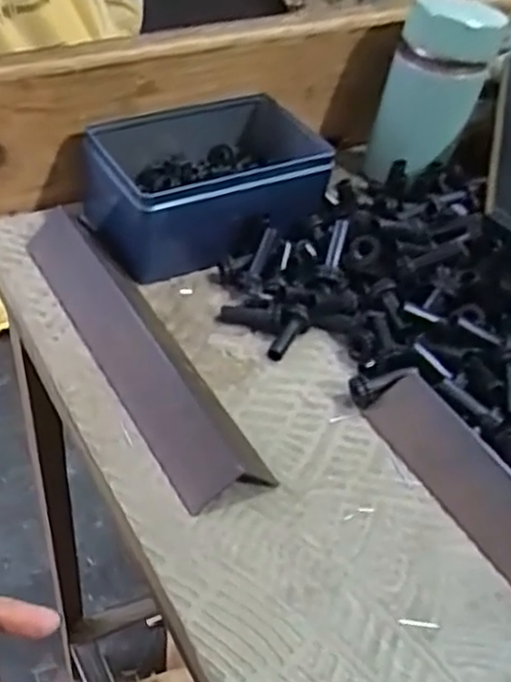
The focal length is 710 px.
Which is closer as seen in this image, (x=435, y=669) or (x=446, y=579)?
(x=435, y=669)

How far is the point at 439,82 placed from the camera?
0.562 metres

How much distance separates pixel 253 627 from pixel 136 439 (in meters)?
0.122

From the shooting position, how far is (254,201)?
1.593 ft

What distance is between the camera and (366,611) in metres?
0.319

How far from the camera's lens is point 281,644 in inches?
11.75

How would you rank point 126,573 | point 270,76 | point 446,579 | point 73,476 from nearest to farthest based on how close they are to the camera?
point 446,579
point 270,76
point 126,573
point 73,476

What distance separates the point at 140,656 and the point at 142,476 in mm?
870

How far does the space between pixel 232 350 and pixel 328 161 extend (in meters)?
0.148

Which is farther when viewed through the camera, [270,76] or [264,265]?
[270,76]

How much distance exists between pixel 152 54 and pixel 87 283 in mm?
168

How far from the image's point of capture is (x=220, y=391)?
1.355 feet

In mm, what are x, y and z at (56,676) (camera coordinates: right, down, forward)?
(-312, 528, 1012)

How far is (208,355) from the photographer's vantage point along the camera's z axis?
436 mm

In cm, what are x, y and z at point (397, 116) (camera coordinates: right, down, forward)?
(10.0, -15.9, 59.1)

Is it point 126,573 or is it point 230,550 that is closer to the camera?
point 230,550

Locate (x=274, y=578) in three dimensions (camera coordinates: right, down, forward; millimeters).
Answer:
(9, 112, 324)

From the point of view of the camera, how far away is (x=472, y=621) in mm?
326

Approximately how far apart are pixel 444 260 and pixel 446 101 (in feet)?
0.509

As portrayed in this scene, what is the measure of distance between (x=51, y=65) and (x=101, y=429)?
24.0 centimetres

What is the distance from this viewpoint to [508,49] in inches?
24.45

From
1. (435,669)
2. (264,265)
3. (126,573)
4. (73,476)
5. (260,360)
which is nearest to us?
(435,669)

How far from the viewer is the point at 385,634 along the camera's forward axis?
1.022 ft
